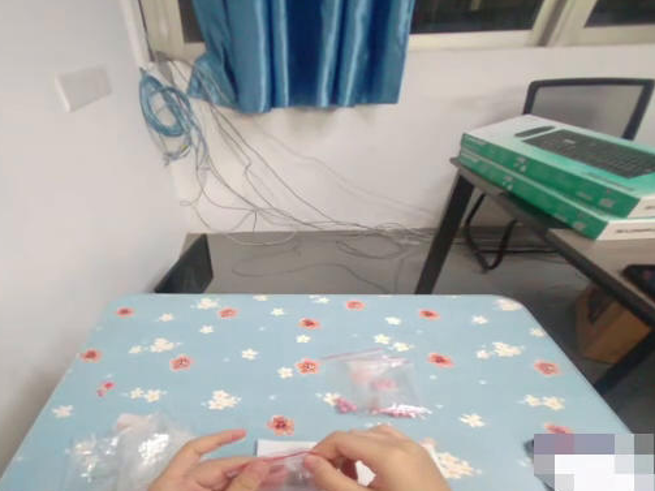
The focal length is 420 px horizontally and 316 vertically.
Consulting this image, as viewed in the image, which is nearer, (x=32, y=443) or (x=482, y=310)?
(x=32, y=443)

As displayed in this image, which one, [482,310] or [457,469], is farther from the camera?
[482,310]

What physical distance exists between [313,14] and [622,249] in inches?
54.72

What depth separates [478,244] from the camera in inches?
84.78

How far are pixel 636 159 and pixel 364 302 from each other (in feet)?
1.848

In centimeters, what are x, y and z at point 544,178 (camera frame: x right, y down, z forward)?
(37.8, -15.0, 86.2)

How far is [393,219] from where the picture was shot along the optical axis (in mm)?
2287

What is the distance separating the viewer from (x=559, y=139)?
0.964m

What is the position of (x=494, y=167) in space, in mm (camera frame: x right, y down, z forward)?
(342, -210, 1006)

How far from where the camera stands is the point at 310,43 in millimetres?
1597

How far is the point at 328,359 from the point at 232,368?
0.382ft

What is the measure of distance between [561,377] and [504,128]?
2.577ft

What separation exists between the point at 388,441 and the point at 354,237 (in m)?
2.002

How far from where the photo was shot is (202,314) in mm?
558

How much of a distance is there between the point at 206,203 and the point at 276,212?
0.356 meters

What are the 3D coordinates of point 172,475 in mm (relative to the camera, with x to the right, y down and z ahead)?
(-101, 202, 236)

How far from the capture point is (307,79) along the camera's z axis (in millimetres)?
1675

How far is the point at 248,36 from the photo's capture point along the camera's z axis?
1.578m

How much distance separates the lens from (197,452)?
24.9 centimetres

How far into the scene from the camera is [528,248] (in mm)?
1800
